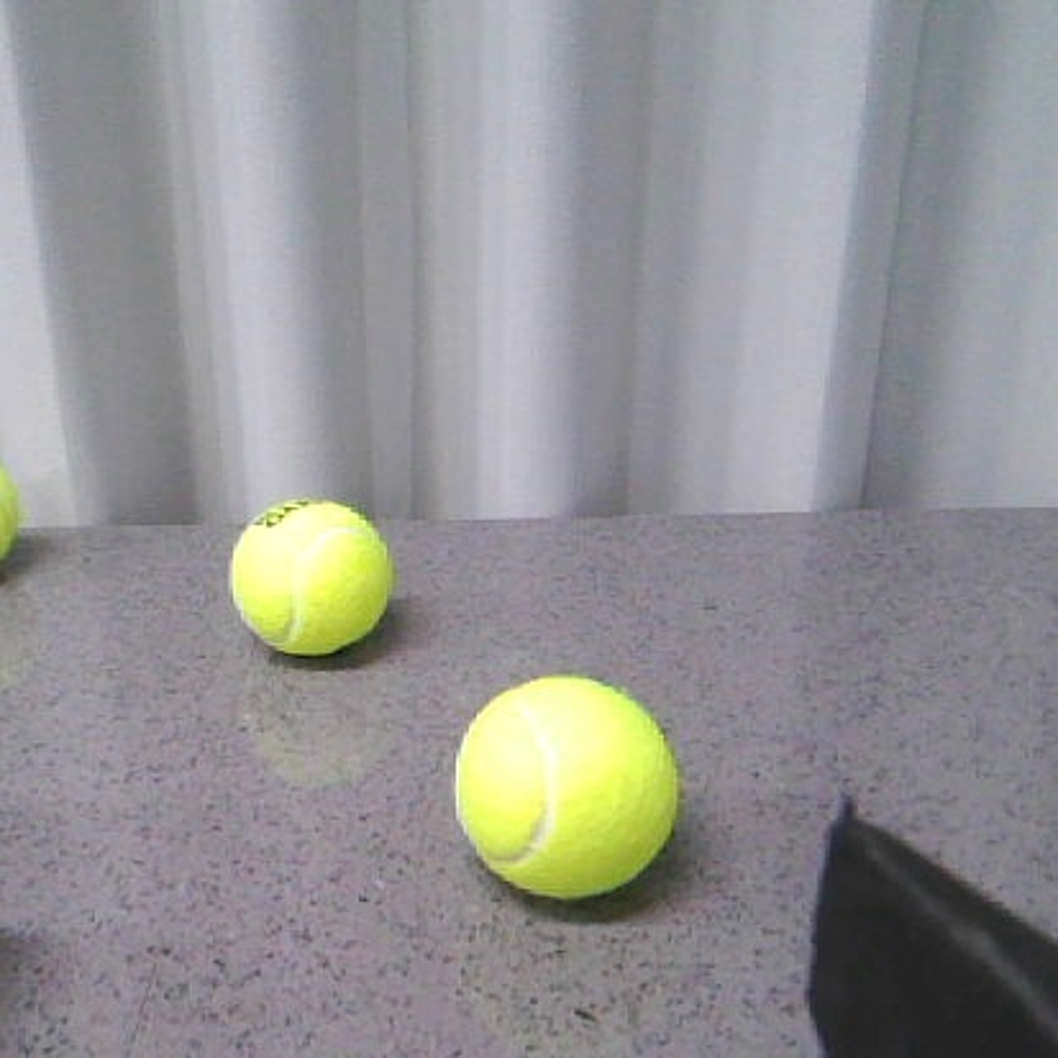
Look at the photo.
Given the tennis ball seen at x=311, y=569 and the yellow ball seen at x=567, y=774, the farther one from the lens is the tennis ball.
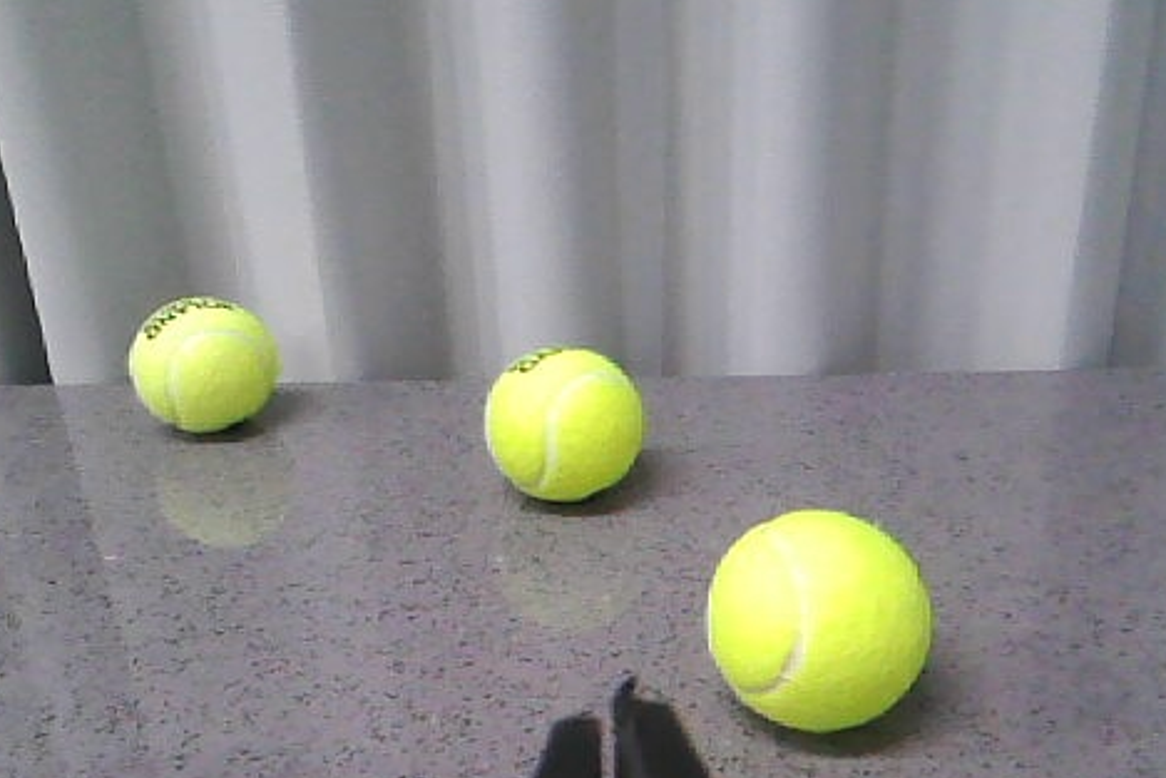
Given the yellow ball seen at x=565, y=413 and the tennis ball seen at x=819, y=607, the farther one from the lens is the yellow ball.
